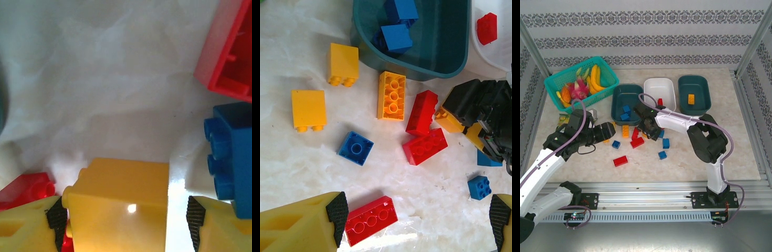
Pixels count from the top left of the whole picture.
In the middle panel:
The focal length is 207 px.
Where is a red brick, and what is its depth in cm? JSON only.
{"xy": [371, 219], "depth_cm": 25.2}
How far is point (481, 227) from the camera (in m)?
0.376
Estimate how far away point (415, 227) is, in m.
0.305
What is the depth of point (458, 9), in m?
0.322
